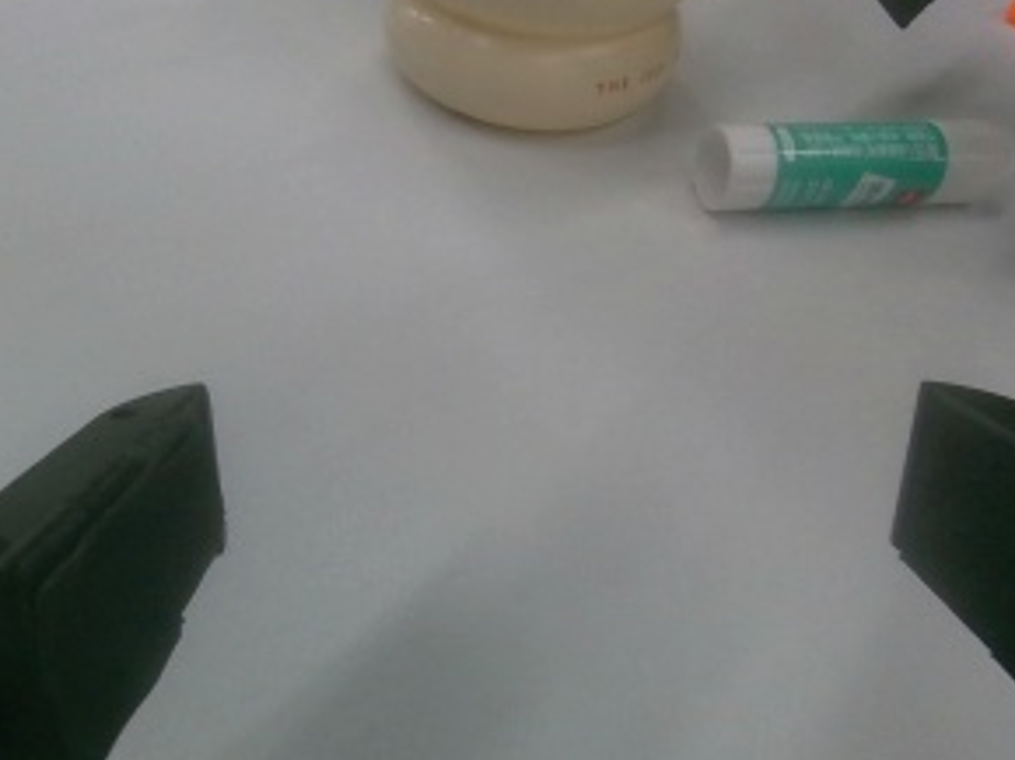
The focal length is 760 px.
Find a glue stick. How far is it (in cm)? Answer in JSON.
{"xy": [929, 162], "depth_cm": 22.5}
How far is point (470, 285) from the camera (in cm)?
20.2
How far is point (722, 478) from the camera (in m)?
0.169
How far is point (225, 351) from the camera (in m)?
0.179
